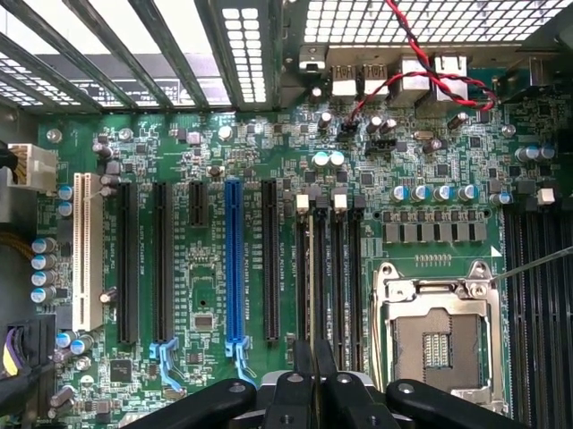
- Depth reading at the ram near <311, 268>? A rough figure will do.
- The ram near <311, 268> has a depth from the camera of 0.20 m.
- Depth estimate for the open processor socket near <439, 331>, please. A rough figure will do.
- The depth of the open processor socket near <439, 331> is 0.20 m.
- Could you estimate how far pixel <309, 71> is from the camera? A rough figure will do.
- In this image, the depth of pixel <309, 71> is roughly 0.19 m.
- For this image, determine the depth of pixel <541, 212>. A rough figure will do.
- Pixel <541, 212> has a depth from the camera of 0.20 m.
